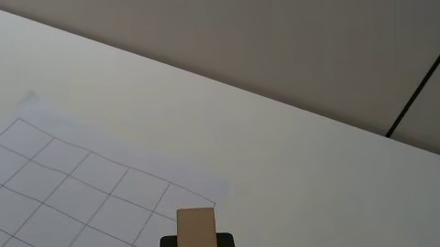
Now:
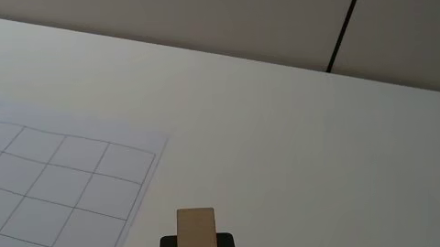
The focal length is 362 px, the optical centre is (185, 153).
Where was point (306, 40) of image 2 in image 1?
[373, 104]
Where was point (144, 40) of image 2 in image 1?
[209, 77]
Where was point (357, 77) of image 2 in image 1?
[419, 147]
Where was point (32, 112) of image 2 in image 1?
[99, 138]
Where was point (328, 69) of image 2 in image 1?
[388, 134]
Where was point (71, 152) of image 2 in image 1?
[132, 185]
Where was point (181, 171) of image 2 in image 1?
[237, 223]
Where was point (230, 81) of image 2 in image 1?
[291, 134]
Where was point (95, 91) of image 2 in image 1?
[160, 125]
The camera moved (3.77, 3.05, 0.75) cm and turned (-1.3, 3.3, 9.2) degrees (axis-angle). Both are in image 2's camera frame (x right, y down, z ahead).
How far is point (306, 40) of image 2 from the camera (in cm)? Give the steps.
In image 1: (373, 104)
Lens distortion: small
Without the rotation = (373, 104) rotated by (1.3, -3.3, -9.2) degrees = (338, 70)
Disparity in x = 338 - 306 = 32 px
Pixels from centre = 338 - 185 = 153 px
Depth = (focal length * move right - pixels from centre * move ahead) / disparity = (362 * 3.77 - 153 * 0.75) / 32 = (1364.74 - 114.75) / 32 = 1249.99 / 32 = 39.1 cm
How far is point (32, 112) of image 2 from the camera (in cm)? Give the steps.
In image 1: (99, 138)
Lens distortion: small
Without the rotation = (99, 138) rotated by (1.3, -3.3, -9.2) degrees = (75, 145)
Disparity in x = 75 - 32 = 43 px
Pixels from centre = 75 - 185 = -110 px
Depth = (focal length * move right - pixels from centre * move ahead) / disparity = (362 * 3.77 - (-110) * 0.75) / 43 = (1364.74 - (-82.5)) / 43 = 1447.24 / 43 = 33.7 cm
